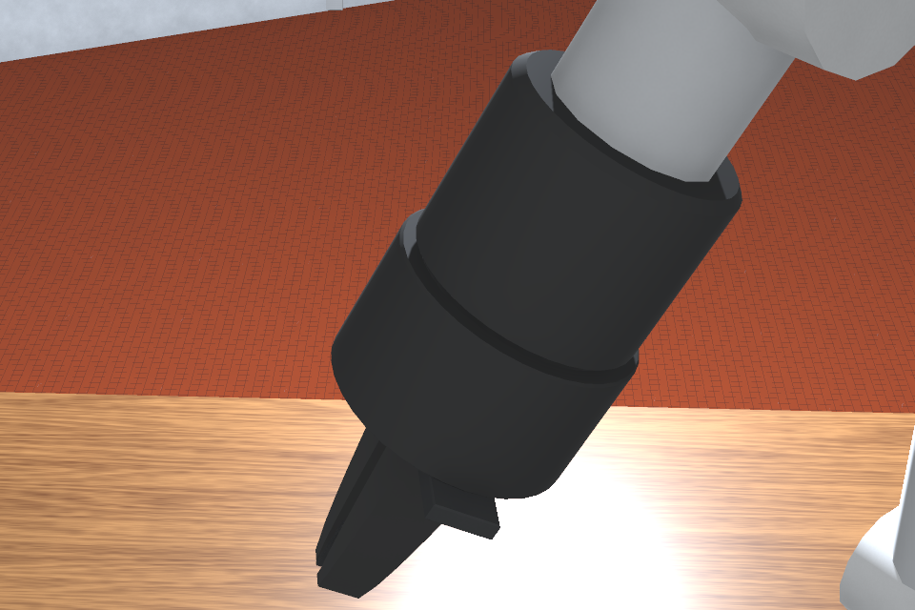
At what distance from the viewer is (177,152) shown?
3.27 m

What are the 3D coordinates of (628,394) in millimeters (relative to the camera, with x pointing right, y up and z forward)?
(282, -147, 2581)

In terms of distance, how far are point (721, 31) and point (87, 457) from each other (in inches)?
33.95

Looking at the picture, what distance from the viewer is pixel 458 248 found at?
0.43 meters

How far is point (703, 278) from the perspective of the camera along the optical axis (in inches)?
113.56

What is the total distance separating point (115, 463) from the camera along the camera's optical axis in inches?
45.49

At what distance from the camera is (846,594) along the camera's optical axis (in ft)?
2.85

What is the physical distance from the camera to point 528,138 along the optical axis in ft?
1.34

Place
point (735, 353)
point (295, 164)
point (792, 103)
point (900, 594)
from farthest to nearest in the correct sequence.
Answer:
point (792, 103)
point (295, 164)
point (735, 353)
point (900, 594)

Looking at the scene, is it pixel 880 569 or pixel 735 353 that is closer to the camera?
pixel 880 569

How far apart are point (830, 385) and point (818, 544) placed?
1.56 metres

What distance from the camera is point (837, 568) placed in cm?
107.2

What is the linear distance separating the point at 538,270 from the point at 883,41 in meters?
0.10

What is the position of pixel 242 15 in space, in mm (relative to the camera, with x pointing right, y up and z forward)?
(-525, 706, 3825)

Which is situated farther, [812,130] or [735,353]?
[812,130]

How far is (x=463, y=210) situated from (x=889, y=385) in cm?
230.8

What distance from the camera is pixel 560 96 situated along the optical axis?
0.42 m

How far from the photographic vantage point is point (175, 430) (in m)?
1.19

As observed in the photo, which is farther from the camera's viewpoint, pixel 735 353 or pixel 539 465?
pixel 735 353

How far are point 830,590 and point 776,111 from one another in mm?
2537

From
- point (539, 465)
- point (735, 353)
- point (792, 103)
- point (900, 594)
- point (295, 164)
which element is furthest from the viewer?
point (792, 103)

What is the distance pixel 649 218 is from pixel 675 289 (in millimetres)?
34

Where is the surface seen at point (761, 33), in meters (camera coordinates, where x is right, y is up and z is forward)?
(0.075, 0.067, 0.386)
